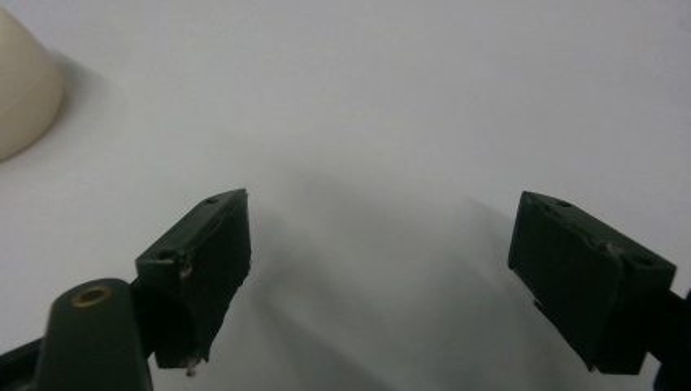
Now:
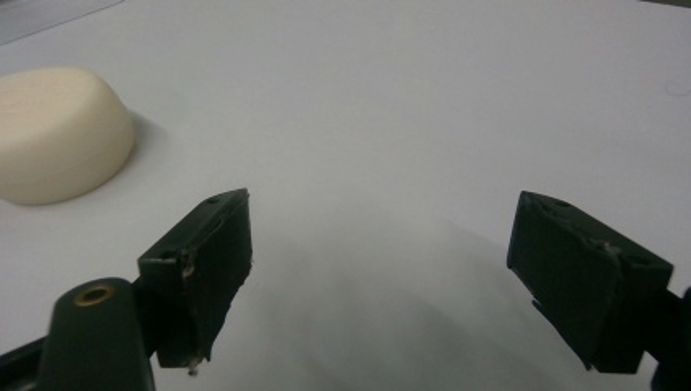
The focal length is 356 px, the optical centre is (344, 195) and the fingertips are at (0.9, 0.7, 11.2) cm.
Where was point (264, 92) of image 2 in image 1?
[225, 29]
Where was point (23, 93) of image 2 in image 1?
out of view
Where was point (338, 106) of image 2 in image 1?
[315, 48]
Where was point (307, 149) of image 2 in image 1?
[280, 101]
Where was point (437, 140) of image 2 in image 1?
[430, 90]
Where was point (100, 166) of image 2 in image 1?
[19, 124]
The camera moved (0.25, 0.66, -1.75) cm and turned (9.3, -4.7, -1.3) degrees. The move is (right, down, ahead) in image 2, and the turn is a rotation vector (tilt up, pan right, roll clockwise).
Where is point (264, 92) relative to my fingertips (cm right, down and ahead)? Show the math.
In image 1: (225, 29)
Lens distortion: small
Corrected for the turn = (225, 29) rotated by (-9.3, 4.7, 1.3) degrees = (265, 96)
Parallax in y = 96 - 92 = 4 px, too small to triangulate
Estimated depth ≈ 21.5 cm
Right of the camera = (x - centre x) · depth / focal length = (264 - 344) · 21.5 / 356 = -4.8 cm
Down from the camera = (y - centre y) · depth / focal length = (92 - 195) · 21.5 / 356 = -6.2 cm
From the fingertips = (right, down, depth) - fingertips = (-4.8, -6.2, 21.5) - (0.9, 0.7, 11.2) = (-5.7, -6.9, 10.3) cm
Between the fingers? no
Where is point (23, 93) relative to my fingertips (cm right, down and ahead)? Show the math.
In image 1: out of view, so can't triangulate
Estimated depth ≈ 15.4 cm
Right of the camera = (x - centre x) · depth / focal length = (23 - 344) · 15.4 / 356 = -13.9 cm
Down from the camera = (y - centre y) · depth / focal length = (93 - 195) · 15.4 / 356 = -4.4 cm
From the fingertips = (right, down, depth) - fingertips = (-13.9, -4.4, 15.4) - (0.9, 0.7, 11.2) = (-14.8, -5.1, 4.2) cm
Between the fingers? no
